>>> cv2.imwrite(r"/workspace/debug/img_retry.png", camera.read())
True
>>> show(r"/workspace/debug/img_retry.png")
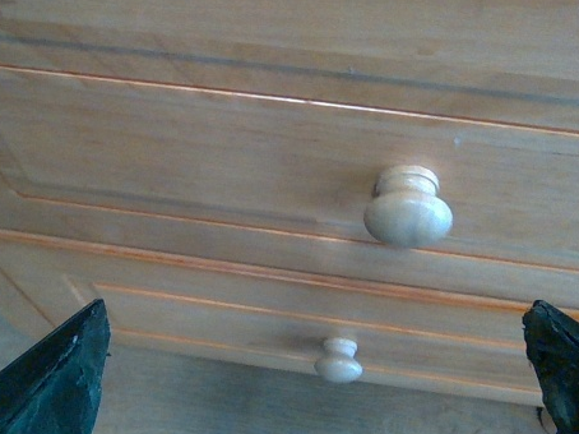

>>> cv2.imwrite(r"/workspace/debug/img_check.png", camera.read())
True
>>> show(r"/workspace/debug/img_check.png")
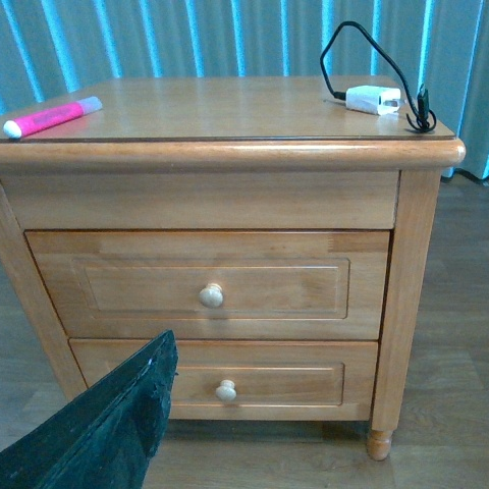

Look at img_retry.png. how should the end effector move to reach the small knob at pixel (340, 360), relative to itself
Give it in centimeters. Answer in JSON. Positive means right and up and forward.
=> {"right_cm": 3.1, "up_cm": -14.1, "forward_cm": 11.6}
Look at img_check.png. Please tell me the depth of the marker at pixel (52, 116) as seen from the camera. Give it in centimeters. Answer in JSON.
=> {"estimate_cm": 39.3}
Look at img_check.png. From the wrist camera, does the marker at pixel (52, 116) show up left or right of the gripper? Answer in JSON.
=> {"estimate": "left"}
